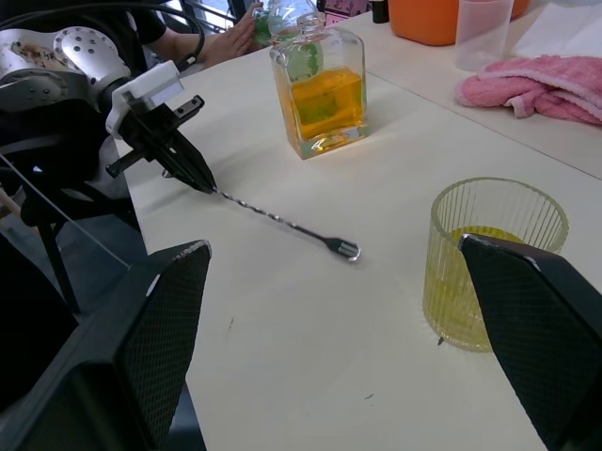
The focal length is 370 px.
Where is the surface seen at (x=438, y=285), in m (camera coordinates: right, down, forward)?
(0.084, 0.038, 0.226)

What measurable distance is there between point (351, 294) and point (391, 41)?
21.17 inches

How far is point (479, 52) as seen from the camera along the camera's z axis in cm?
51.2

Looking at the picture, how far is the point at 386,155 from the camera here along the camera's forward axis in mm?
415

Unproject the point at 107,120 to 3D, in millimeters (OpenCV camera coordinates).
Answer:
(-184, -97, 353)

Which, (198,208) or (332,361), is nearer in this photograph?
(332,361)

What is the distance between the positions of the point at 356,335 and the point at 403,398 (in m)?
0.051

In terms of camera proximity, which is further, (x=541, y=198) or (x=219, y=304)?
(x=219, y=304)

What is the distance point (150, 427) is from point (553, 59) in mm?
519

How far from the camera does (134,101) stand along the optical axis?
32.9cm

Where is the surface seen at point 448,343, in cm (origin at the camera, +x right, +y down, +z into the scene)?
(10.0, 8.2, 25.0)

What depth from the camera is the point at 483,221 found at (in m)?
0.238

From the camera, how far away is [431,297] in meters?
0.244

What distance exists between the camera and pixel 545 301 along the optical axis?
69 millimetres

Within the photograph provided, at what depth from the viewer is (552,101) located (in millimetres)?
413

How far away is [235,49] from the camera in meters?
0.871

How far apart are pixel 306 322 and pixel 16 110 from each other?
316 mm

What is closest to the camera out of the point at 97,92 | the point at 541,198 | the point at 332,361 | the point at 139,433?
the point at 139,433

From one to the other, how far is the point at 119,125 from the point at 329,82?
21.3 cm

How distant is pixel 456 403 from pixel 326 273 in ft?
0.427

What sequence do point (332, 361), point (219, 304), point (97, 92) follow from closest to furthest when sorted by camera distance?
point (332, 361) → point (219, 304) → point (97, 92)

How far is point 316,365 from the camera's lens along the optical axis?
253 millimetres

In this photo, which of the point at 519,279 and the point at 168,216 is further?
the point at 168,216
